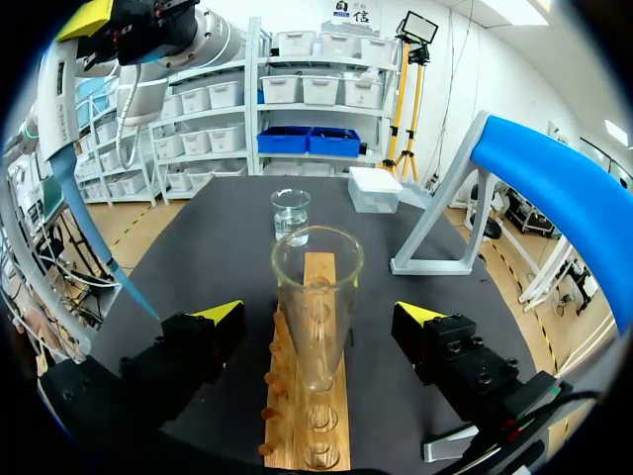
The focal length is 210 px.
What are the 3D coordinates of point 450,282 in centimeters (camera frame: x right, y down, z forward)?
(22.2, 8.8, 29.9)

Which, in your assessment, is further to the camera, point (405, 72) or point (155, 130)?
point (155, 130)

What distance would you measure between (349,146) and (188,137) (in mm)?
1482

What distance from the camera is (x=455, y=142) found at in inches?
78.66

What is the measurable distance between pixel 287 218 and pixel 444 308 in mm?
283

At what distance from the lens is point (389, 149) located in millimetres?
1552

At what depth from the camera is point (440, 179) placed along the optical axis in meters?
2.28

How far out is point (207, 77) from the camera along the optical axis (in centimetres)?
154.3

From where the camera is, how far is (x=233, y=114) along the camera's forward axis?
6.077 feet

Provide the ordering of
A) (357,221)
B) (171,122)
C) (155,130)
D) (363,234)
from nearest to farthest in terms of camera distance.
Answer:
(363,234) < (357,221) < (171,122) < (155,130)

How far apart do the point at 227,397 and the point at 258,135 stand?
70.68 inches

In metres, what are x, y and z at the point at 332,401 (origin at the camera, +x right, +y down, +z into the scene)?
(0.012, 0.162, 0.149)

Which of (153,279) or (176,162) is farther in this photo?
(176,162)

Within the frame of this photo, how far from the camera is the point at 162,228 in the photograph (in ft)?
5.23

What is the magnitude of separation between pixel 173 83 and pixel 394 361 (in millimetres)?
2486

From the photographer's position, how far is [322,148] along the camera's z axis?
61.76 inches

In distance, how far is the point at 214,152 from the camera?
1.66 m
